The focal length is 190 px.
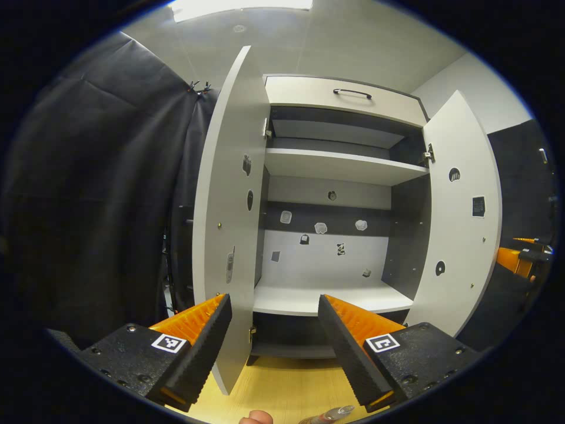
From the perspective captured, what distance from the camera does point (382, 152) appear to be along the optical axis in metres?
0.638

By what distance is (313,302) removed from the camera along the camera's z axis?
0.457m

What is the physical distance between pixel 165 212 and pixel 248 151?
572 millimetres

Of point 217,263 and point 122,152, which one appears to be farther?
point 122,152

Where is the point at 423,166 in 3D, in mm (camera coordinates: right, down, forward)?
(413, -150, 422)

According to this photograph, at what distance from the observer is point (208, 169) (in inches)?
6.49

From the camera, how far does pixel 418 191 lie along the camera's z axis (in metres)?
0.456

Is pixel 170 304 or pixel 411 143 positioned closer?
pixel 411 143

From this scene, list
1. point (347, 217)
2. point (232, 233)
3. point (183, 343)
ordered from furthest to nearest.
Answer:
1. point (347, 217)
2. point (232, 233)
3. point (183, 343)

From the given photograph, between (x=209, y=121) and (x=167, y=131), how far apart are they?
0.238 m

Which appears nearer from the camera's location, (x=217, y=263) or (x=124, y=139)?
(x=217, y=263)

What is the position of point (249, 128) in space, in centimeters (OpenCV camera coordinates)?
(-5.1, -15.3, 27.1)

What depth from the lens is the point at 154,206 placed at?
0.578m

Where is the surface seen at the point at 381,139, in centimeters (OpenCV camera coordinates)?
(35.5, -29.5, 56.2)

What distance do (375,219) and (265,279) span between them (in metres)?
0.474

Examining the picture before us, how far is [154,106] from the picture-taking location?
1.518 ft

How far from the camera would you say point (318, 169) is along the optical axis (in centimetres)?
55.4

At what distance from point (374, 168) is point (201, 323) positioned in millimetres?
545

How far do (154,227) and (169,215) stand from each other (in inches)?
4.32

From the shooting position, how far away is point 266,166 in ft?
1.857

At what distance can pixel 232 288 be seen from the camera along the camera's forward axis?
0.796ft

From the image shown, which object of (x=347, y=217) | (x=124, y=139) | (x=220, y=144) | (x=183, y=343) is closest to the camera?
(x=183, y=343)

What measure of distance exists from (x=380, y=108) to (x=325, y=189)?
14.71 inches
